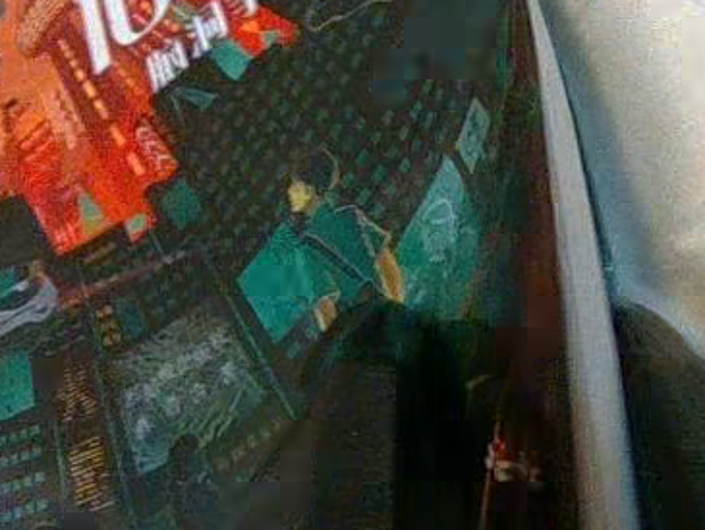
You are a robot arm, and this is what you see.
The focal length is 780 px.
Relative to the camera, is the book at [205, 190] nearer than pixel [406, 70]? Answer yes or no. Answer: no
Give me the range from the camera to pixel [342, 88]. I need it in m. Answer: 0.115
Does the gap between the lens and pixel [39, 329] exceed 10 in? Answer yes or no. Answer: no
